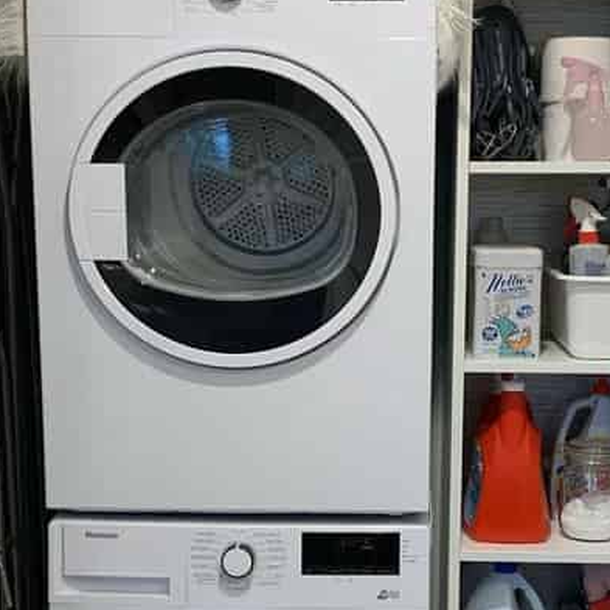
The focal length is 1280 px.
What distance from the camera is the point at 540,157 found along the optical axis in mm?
2180

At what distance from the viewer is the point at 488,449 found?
2.19m

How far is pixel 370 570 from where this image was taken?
1.97 meters

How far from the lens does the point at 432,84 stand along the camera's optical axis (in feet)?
6.20

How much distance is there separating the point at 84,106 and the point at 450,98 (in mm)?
713

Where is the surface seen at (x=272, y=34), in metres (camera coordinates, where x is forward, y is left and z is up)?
(1.89, 0.05, 0.39)

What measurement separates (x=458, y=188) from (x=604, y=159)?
25 cm

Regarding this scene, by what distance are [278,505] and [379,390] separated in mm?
241

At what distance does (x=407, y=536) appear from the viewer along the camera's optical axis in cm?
197

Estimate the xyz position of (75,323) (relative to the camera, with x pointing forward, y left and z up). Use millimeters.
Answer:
(1958, 346, -29)

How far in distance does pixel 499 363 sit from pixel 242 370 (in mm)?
447

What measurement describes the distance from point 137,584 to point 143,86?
2.50ft

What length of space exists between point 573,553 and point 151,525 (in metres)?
0.71

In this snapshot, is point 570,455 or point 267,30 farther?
point 570,455

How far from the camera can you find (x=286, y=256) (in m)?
2.00

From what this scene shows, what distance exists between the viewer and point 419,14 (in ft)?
6.19

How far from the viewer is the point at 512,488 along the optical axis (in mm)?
2160

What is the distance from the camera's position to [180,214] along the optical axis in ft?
6.51

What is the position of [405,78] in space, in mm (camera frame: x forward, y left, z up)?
(1893, -149, 330)
